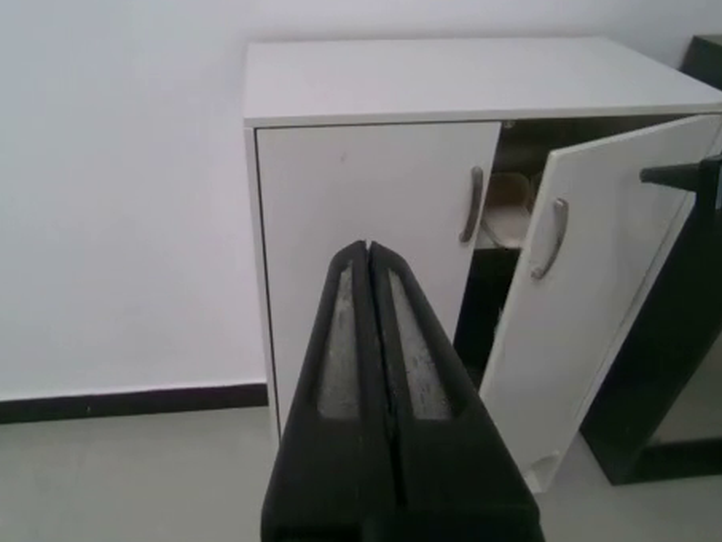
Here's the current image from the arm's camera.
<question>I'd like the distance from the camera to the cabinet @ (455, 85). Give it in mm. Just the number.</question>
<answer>583</answer>
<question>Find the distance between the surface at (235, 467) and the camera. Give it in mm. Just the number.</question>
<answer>1068</answer>
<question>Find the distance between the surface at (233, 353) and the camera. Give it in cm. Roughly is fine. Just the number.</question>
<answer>108</answer>
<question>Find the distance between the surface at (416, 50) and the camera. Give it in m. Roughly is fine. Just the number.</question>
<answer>0.69</answer>
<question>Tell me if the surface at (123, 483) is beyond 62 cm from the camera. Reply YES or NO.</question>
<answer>YES</answer>
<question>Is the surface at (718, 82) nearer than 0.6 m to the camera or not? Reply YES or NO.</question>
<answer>NO</answer>
